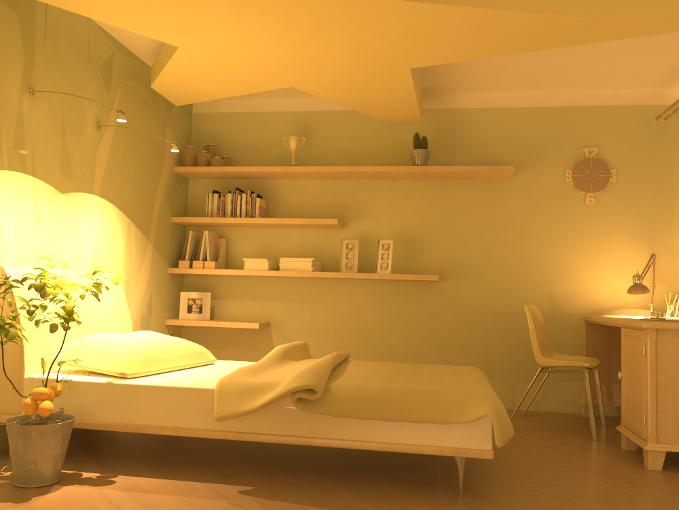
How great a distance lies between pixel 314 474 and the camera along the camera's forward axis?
107 inches

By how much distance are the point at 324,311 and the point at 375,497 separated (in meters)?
2.43

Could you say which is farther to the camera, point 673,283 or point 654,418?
point 673,283

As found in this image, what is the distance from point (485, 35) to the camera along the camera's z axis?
3.07 meters

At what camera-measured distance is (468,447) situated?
2428 mm

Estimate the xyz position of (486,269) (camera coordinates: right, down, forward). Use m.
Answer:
(1.12, 0.11, 4.60)

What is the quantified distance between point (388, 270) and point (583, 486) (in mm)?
2171

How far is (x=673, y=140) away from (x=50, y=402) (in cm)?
440

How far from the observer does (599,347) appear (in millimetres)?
4273

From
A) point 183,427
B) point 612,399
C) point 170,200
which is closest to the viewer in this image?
point 183,427

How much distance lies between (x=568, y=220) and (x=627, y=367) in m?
1.50

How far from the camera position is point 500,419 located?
7.67ft

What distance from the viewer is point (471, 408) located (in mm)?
2390

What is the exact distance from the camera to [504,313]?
456cm

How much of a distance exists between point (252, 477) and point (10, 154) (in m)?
1.93

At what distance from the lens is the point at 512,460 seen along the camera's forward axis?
3051 millimetres

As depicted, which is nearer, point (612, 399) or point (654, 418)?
point (654, 418)

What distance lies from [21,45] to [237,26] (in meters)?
1.08

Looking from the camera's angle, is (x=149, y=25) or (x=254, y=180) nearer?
(x=149, y=25)

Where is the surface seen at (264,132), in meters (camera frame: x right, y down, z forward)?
(-0.62, -1.01, 4.97)

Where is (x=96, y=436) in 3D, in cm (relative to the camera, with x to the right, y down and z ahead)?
(-131, 98, 325)

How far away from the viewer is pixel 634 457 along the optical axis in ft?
10.5

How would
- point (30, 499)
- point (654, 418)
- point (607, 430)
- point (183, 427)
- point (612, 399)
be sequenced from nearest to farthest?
point (30, 499) → point (183, 427) → point (654, 418) → point (607, 430) → point (612, 399)
